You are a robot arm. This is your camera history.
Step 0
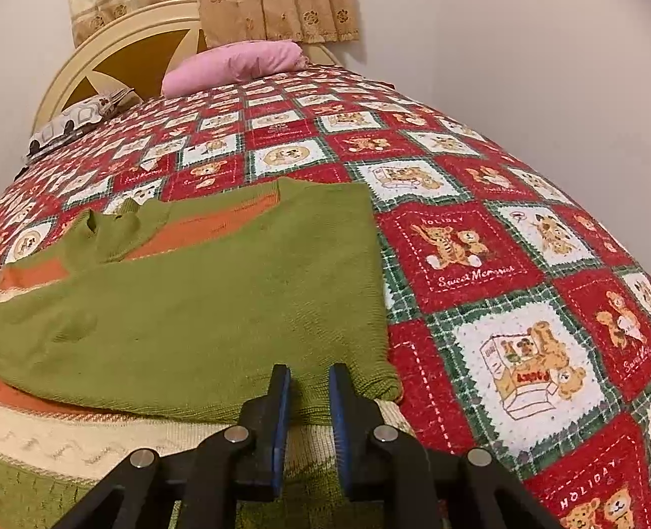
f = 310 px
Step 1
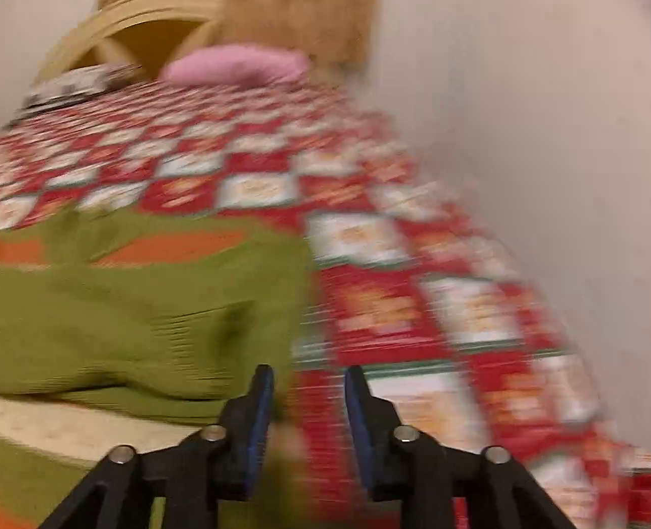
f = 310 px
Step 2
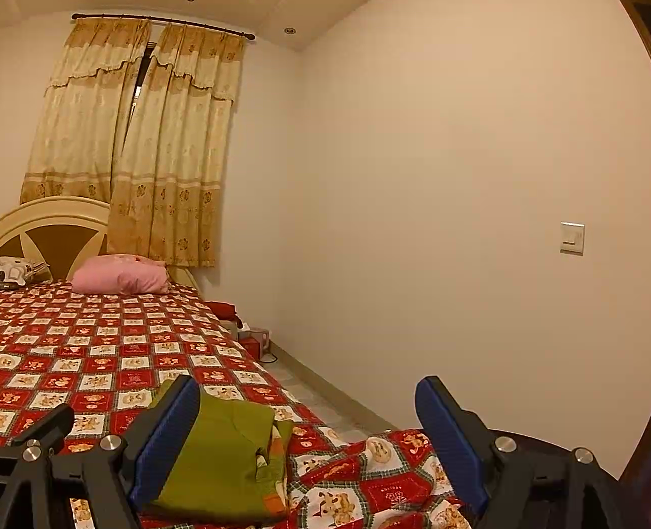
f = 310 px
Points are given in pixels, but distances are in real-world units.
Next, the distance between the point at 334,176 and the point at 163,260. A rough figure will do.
Roughly 1.24 metres.

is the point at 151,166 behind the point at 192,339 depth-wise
Yes.

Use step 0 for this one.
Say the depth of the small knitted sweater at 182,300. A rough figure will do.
Roughly 0.17 metres.

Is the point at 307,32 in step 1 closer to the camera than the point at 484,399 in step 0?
No.

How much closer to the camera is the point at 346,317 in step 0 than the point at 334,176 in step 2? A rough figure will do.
1.75 metres.

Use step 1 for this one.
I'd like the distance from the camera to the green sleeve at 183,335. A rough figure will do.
Roughly 0.16 metres.

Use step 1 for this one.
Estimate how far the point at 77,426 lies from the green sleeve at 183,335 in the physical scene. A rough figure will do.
Roughly 0.09 metres.

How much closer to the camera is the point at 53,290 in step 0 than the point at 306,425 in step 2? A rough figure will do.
0.37 metres.

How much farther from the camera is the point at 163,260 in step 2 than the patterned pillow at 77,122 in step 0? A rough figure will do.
0.93 metres.

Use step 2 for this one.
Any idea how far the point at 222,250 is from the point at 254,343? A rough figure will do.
Roughly 0.73 metres.

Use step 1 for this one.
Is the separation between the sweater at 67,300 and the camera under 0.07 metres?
No.

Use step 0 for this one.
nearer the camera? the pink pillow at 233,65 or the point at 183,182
The point at 183,182.

